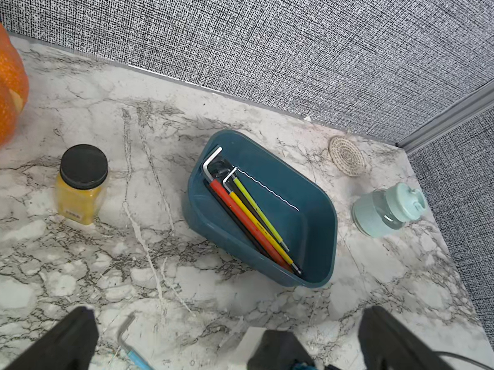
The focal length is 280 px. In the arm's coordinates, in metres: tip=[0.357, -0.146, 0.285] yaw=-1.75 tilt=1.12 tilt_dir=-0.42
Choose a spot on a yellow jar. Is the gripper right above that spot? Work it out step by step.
Yellow jar: pixel (83, 174)
Spot straight below the gripper: (108, 346)
Error right in the image ≈ -0.066 m
Error up in the image ≈ 0.127 m
Image right, in the arm's axes = (cos(yaw), sin(yaw)) = (cos(-1.75), sin(-1.75)) = (-0.178, -0.984)
Image up, in the arm's axes = (-sin(yaw), cos(yaw)) = (0.984, -0.178)
Move = error right · image right + error up · image up = -0.066 · (-0.178, -0.984) + 0.127 · (0.984, -0.178) = (0.137, 0.042) m
New position = tip + move = (0.357, -0.146) + (0.137, 0.042) = (0.494, -0.104) m
Length of the move = √(0.137² + 0.042²) = 0.143 m
Lined up (within 0.02 m)? 0.143 ≥ 0.02, so no
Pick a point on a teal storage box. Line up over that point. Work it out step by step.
Teal storage box: pixel (301, 214)
Spot straight below the gripper: (108, 346)
Error right in the image ≈ 0.287 m
Error up in the image ≈ 0.193 m
Image right, in the arm's axes = (cos(yaw), sin(yaw)) = (cos(-1.75), sin(-1.75)) = (-0.178, -0.984)
Image up, in the arm's axes = (-sin(yaw), cos(yaw)) = (0.984, -0.178)
Move = error right · image right + error up · image up = 0.287 · (-0.178, -0.984) + 0.193 · (0.984, -0.178) = (0.139, -0.317) m
New position = tip + move = (0.357, -0.146) + (0.139, -0.317) = (0.496, -0.463) m
Length of the move = √(0.139² + (-0.317)²) = 0.346 m
Lined up before the move (within 0.02 m)? 0.346 ≥ 0.02, so no
